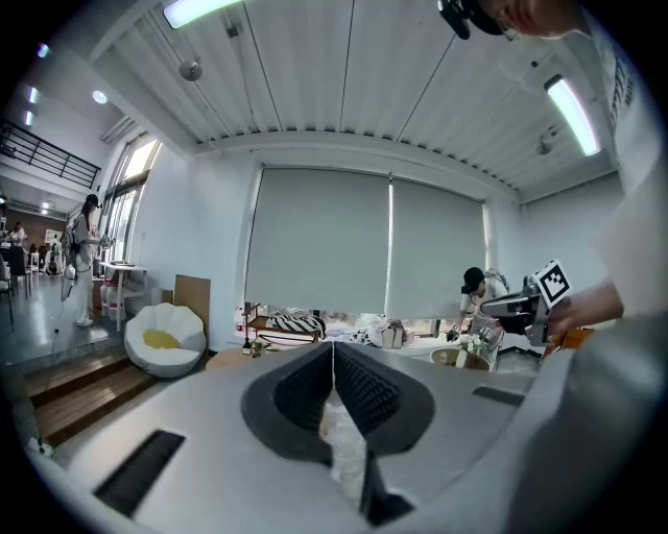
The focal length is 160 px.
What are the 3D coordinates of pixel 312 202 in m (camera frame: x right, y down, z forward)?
(-0.261, -0.800, 1.863)

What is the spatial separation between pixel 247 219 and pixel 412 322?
258.7 cm

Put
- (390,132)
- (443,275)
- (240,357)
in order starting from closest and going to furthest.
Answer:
(240,357)
(390,132)
(443,275)

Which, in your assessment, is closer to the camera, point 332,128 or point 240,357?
point 240,357

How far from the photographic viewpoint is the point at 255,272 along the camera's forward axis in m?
1.820

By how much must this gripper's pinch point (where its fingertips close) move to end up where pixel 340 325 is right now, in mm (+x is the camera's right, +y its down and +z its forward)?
(85, 723, 1904)

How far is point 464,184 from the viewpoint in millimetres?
1805

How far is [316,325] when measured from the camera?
54.45 inches

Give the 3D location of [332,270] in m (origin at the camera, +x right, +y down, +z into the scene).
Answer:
(-0.016, 0.039, 1.850)

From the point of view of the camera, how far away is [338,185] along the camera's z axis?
187.9 centimetres

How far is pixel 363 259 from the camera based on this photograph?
186.9 centimetres

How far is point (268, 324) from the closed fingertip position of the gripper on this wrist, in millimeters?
1491

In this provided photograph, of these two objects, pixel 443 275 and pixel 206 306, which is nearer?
pixel 206 306

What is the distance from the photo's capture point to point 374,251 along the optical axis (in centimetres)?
187.6

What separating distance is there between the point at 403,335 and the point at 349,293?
31.57 inches

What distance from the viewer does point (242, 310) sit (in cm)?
167.8

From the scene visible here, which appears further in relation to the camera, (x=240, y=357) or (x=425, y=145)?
(x=425, y=145)

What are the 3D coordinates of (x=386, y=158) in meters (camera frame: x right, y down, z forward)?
(0.671, -1.392, 1.717)

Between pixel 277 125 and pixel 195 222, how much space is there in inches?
62.71

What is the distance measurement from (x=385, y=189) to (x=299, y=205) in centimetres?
114.7

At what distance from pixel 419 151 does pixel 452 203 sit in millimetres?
917

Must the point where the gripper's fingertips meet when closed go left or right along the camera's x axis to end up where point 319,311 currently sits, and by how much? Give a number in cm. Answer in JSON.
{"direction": "left", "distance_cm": 17.6}

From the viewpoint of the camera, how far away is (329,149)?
66.29 inches

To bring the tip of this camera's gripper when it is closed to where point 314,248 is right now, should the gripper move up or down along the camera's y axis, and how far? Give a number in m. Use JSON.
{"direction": "up", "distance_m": 0.274}

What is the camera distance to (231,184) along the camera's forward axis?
1647 mm

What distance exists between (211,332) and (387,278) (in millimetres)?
2272

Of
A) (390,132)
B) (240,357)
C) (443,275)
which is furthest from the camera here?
(443,275)
